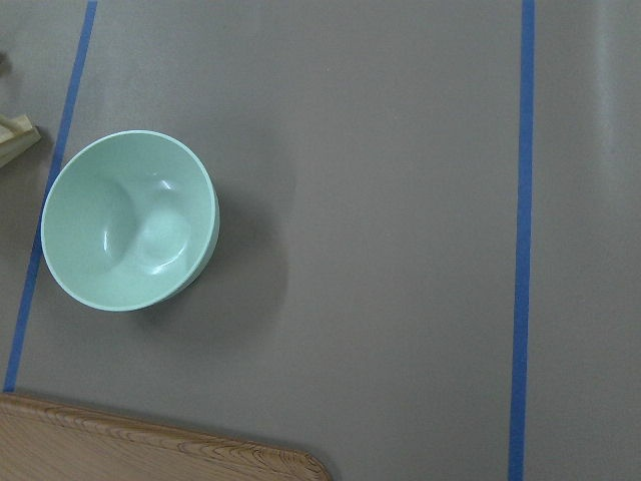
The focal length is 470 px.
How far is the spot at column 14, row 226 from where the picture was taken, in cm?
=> ~41.2 cm.
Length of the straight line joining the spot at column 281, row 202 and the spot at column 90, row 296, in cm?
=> ~16.0 cm.
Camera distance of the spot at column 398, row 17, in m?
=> ~0.408 m.
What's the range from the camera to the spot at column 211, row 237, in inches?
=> ~13.0 in.
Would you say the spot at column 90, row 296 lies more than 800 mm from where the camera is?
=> No.
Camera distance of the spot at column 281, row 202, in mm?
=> ~387 mm.
